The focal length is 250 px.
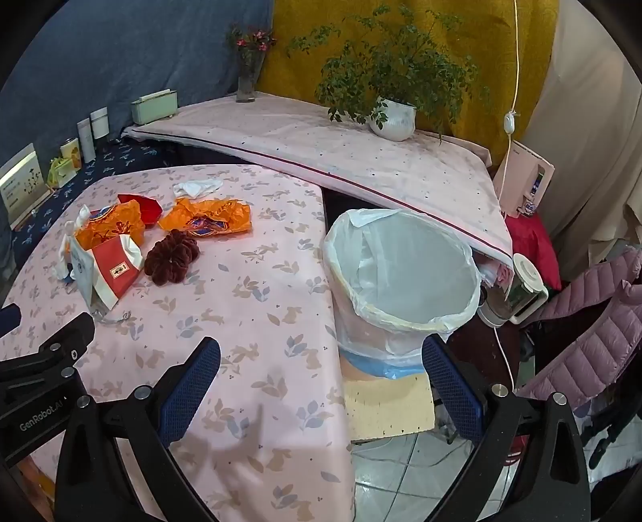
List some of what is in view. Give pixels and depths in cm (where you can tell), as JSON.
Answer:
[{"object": "bin", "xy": [405, 273], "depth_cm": 49.6}, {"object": "pink jacket", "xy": [600, 341]}]

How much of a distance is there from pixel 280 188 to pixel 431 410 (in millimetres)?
555

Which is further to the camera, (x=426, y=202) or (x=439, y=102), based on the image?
(x=439, y=102)

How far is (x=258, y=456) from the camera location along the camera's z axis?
0.17 meters

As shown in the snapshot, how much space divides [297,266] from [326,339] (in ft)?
0.36

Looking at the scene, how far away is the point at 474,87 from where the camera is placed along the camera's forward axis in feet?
1.72

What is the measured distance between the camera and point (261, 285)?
0.30 metres

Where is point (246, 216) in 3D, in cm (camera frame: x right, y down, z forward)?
(-11.4, -8.0, 35.4)

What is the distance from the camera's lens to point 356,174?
470 mm

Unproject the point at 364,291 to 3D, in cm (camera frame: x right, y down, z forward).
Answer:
(9.3, 4.7, 54.2)

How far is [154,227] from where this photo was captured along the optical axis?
0.35m

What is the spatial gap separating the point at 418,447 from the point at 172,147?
1489 millimetres

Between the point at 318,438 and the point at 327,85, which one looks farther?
the point at 327,85

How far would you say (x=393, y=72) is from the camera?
60.1 cm

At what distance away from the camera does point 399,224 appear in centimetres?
43.8

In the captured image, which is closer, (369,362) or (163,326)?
(163,326)

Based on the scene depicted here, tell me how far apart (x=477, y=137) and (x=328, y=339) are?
3.228ft

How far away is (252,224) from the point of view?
1.234 feet
